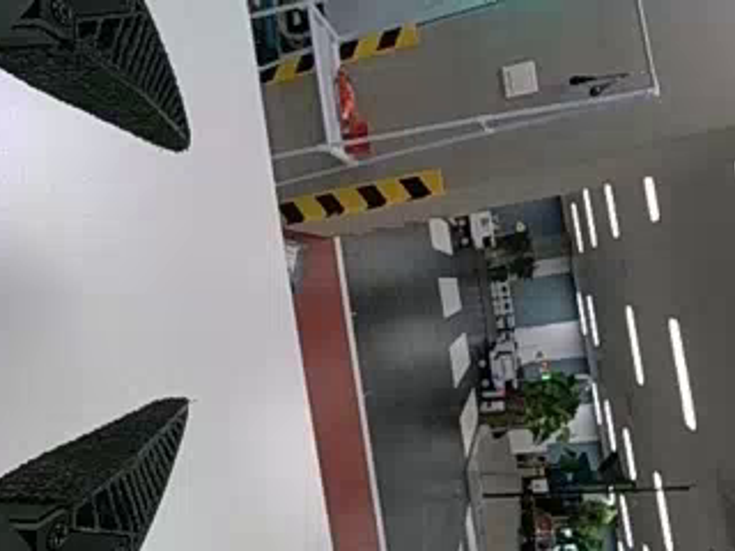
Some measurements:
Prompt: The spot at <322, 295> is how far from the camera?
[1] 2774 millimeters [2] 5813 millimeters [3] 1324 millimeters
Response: 1

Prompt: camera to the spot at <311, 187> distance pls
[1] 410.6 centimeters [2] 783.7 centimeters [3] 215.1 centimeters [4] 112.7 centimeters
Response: 3

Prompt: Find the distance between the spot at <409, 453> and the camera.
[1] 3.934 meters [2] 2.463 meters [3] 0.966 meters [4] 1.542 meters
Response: 1

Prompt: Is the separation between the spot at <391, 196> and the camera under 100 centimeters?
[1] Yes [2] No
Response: 2

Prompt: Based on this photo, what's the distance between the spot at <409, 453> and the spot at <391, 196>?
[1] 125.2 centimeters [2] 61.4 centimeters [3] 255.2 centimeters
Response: 3

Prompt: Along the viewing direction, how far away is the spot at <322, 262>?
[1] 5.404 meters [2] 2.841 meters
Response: 2

